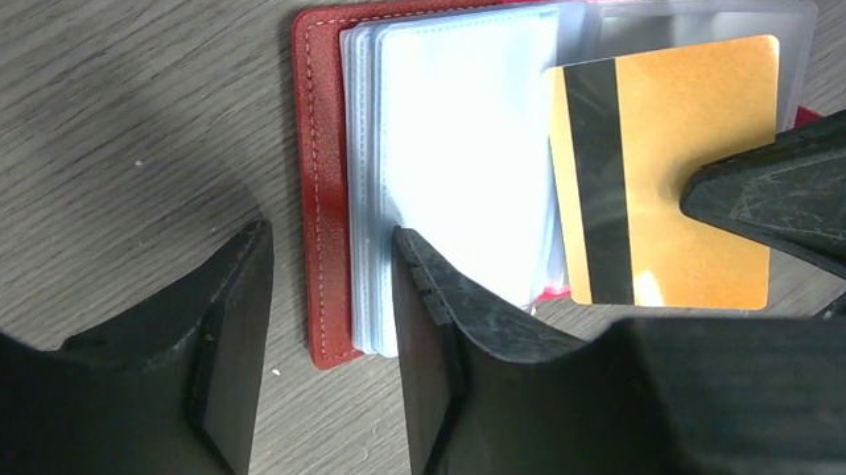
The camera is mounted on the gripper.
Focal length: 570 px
Q1. How far should I advance the hand so its fingertips are level with the orange credit card @ (x=659, y=111)? No need to be exact.
A1. 1 inch.

Q2. Lateral offset direction of the orange credit card @ (x=659, y=111) relative to the TCP: left or right?
Options: left | right
A2. right

